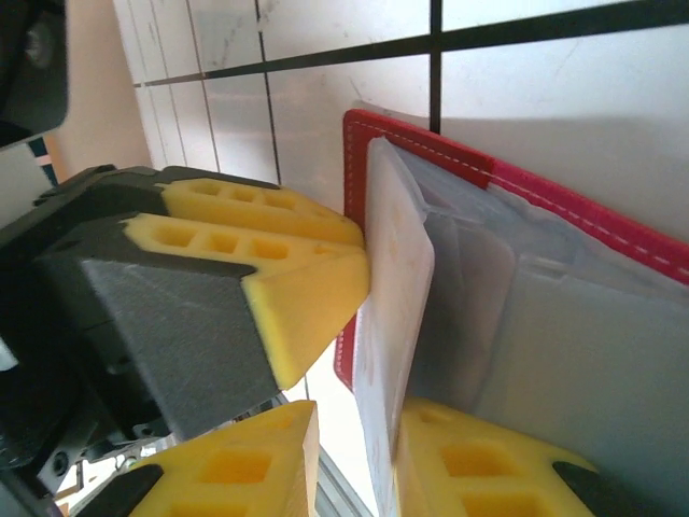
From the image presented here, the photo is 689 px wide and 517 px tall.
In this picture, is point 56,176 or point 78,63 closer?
point 78,63

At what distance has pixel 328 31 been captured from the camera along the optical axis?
126 millimetres

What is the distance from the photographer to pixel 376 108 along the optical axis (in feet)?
0.383

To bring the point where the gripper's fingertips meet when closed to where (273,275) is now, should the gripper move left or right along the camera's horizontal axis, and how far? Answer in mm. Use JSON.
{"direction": "left", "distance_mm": 18}

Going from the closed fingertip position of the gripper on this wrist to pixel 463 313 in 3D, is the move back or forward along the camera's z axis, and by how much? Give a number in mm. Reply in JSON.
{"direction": "back", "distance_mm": 20}

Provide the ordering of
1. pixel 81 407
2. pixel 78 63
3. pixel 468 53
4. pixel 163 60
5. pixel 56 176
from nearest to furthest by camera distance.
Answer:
pixel 468 53
pixel 81 407
pixel 163 60
pixel 78 63
pixel 56 176

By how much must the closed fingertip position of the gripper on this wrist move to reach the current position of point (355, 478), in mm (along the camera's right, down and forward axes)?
(4, 74, 119)

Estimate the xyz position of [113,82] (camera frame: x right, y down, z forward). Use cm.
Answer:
(-28.4, -22.2, 51.8)

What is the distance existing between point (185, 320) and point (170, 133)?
33.4cm

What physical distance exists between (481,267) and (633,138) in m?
0.030

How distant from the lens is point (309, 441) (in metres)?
0.079

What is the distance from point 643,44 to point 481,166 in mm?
33

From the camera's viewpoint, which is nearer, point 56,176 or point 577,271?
point 577,271

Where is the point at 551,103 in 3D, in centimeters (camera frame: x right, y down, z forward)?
(3.6, -2.8, 7.4)

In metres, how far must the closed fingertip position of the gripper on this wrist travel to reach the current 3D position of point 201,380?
0.040

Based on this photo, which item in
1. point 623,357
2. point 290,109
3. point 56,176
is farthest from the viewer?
point 56,176

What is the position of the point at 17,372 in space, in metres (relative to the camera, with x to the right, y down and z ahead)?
(-0.072, 0.024, 0.093)

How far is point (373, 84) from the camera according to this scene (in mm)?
115

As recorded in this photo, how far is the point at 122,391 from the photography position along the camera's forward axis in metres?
0.118

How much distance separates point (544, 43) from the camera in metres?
0.072

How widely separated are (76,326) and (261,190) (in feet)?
0.220

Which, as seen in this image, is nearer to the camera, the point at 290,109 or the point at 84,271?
the point at 84,271

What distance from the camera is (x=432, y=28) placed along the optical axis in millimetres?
92

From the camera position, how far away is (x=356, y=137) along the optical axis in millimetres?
122

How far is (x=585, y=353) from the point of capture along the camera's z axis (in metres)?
0.061

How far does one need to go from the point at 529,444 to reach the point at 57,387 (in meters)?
0.107
